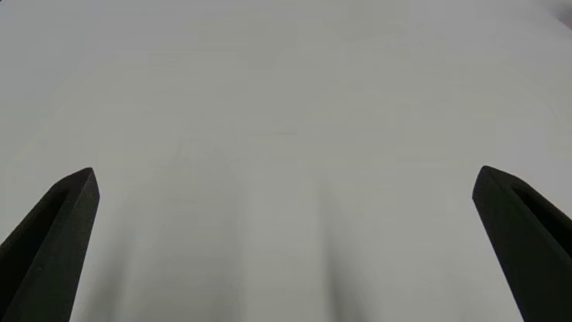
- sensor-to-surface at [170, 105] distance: 35 cm
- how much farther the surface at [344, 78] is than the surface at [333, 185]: 11 cm
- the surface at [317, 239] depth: 26 cm
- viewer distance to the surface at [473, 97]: 39 cm
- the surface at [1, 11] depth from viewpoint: 47 cm
